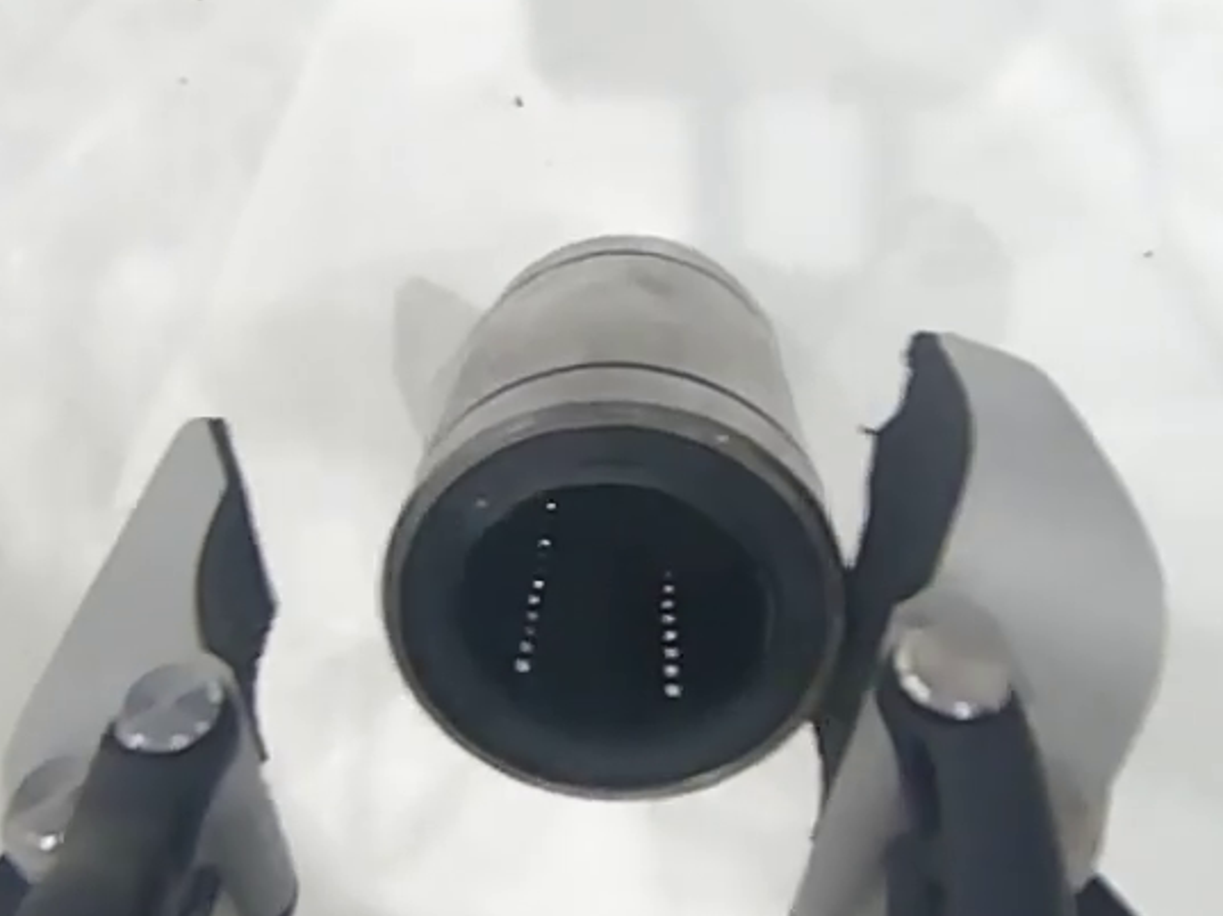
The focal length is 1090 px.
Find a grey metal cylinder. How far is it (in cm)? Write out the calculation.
Pixel: (613, 568)
Edges: (381, 593), (811, 465)
Size in pixels = √((811 − 381)² + (593 − 465)²) = 449 px
True size ≈ 4.7 cm
Distance from the camera = focal length × true size ÷ size in pixels = 1090 × 4.7 ÷ 449 = 11.4 cm
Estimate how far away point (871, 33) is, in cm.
15.5
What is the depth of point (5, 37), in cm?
16.9
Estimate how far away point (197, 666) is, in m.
0.091
